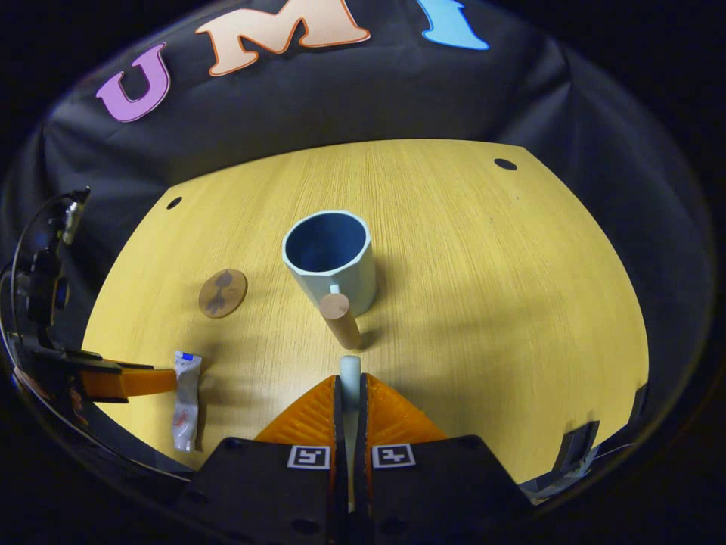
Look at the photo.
Identify whichever of the spot at pixel column 537, row 356 and the spot at pixel column 213, row 278 lies farther from the camera.
spot at pixel column 213, row 278
What's the distance to the spot at pixel column 270, row 278 from the camera position in mm? Leave out the unit.
288
Not the pixel distance, the real one: how far is the spot at pixel column 270, row 278 from the spot at pixel column 537, row 356 in mm? Leave out the unit.
325
